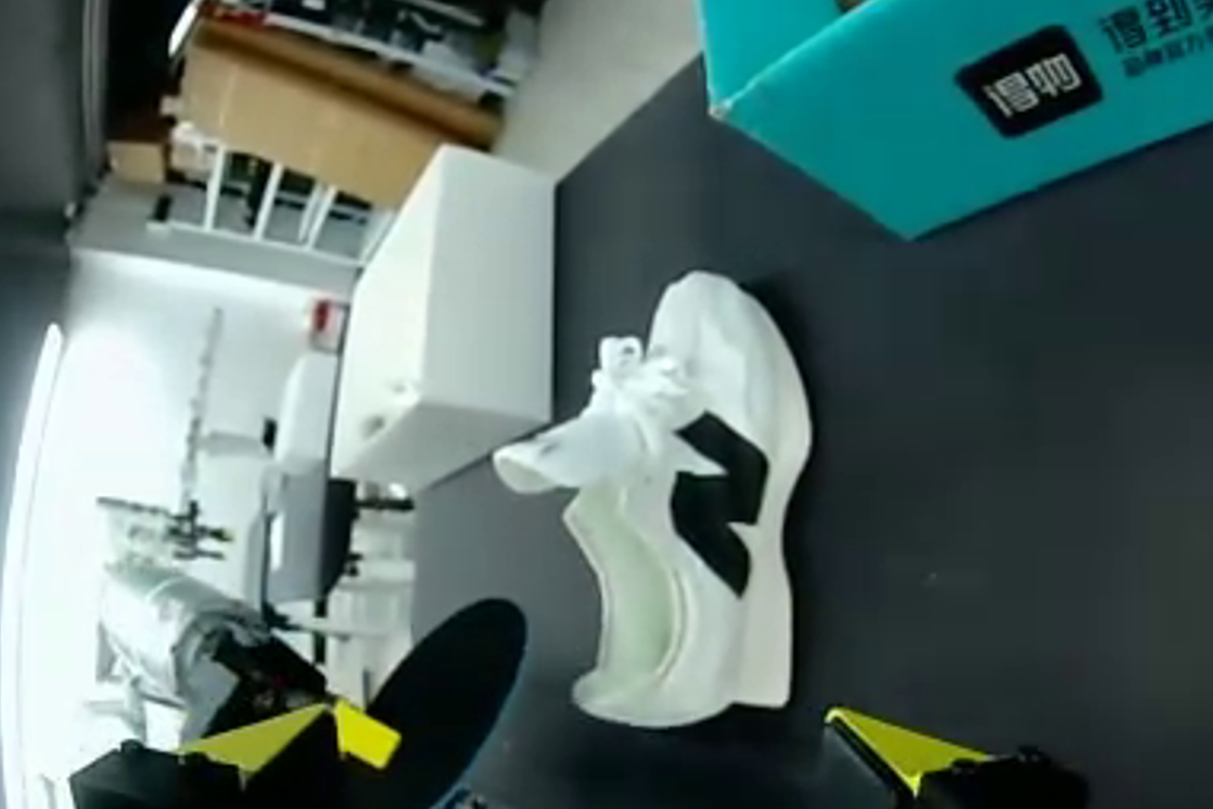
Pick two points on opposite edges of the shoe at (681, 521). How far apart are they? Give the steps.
Actual size: about 23.8 cm
Endpoints: (619, 339), (743, 701)
Apparent size = sqrt((743 - 619)^2 + (701 - 339)^2) = 383 px
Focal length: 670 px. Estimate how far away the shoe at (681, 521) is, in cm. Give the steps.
Distance = focal length * actual size / apparent size = 670 * 23.8 / 383 = 41.6 cm
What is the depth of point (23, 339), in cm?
354.2
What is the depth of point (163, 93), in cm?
340.8
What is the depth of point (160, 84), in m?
3.608
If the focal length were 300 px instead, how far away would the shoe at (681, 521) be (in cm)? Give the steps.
Distance = focal length * actual size / apparent size = 300 * 23.8 / 383 = 18.6 cm
